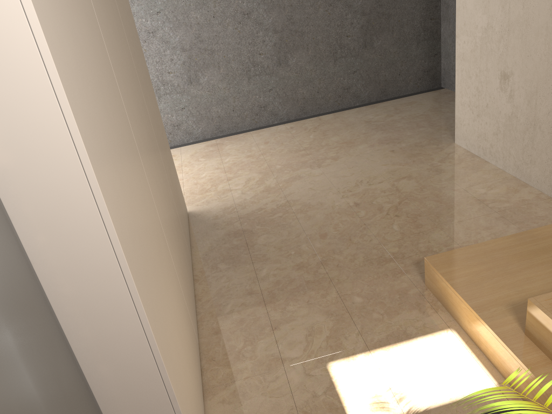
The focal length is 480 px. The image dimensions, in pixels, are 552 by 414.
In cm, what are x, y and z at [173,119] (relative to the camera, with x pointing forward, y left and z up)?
(531, 113, 97)

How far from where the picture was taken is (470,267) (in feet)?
7.71

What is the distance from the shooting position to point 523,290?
2.14 metres

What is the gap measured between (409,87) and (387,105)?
0.49 m

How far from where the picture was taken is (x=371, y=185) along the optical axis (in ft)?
12.2

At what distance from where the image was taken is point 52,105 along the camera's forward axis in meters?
1.06

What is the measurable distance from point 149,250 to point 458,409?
4.37ft

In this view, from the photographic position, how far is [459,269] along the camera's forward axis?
2.35 metres

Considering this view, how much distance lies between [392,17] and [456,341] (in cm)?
419

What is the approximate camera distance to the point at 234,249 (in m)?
3.21

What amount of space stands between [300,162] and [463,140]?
4.63ft

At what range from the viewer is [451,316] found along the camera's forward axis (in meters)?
2.32

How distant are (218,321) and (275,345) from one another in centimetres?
39

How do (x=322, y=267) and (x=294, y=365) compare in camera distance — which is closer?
(x=294, y=365)

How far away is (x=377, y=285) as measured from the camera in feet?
8.60

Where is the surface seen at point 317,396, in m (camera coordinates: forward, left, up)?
(2.03, -0.18, -0.80)

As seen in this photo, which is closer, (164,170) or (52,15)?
(52,15)

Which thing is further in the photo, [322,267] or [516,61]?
[516,61]

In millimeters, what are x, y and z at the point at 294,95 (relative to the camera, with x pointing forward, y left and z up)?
(5467, -207, 1273)

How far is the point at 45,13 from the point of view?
105 centimetres

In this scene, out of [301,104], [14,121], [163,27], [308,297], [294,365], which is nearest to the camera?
[14,121]

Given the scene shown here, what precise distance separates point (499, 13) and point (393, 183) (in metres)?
1.35

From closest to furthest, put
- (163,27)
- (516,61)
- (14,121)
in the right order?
1. (14,121)
2. (516,61)
3. (163,27)
